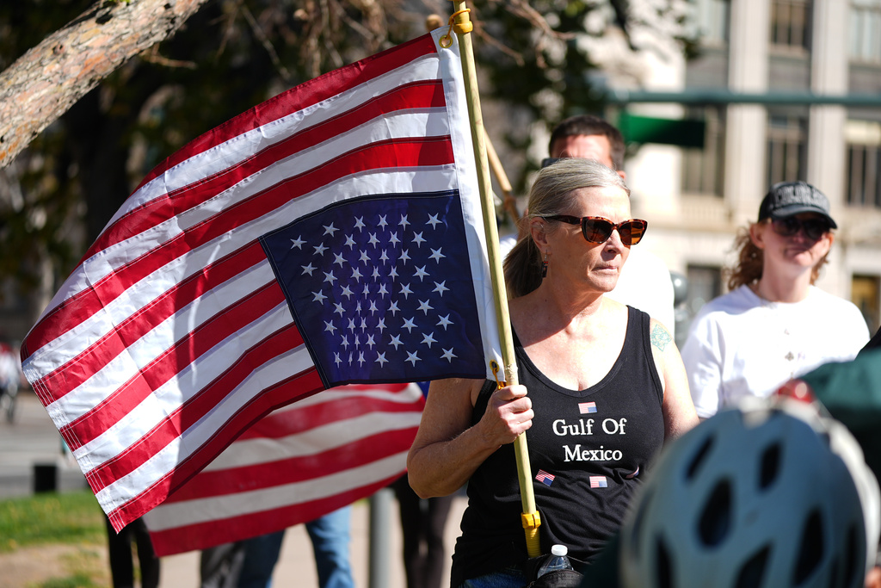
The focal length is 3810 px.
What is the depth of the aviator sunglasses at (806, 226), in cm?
899.8
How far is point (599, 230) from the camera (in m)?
6.48
